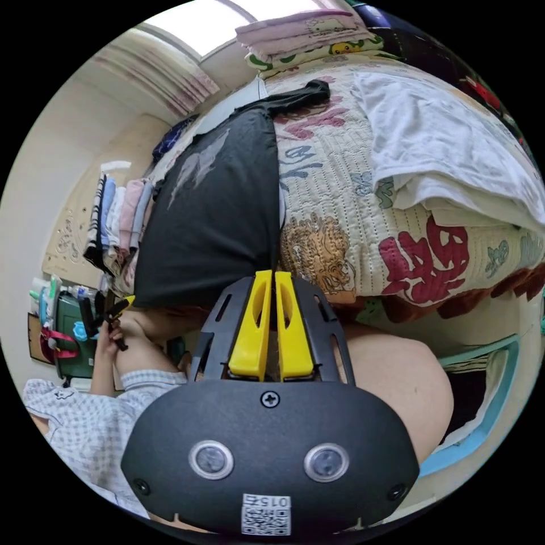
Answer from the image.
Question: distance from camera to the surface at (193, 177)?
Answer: Roughly 41.3 centimetres.

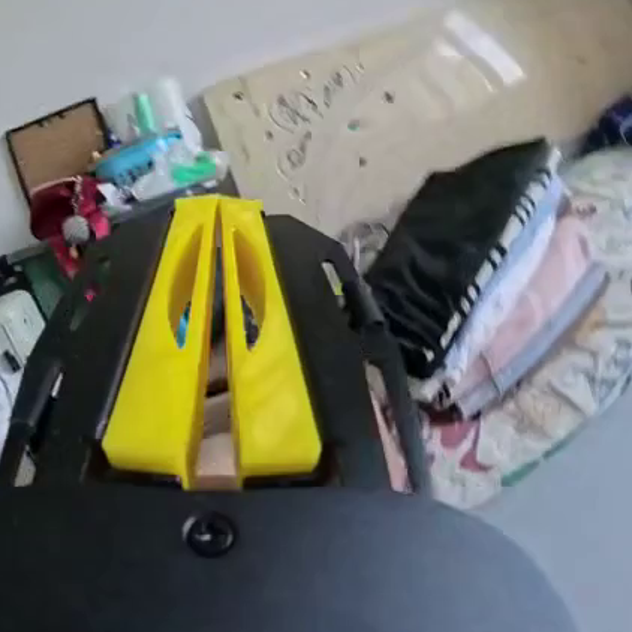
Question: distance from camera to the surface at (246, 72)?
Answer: Roughly 127.7 centimetres.

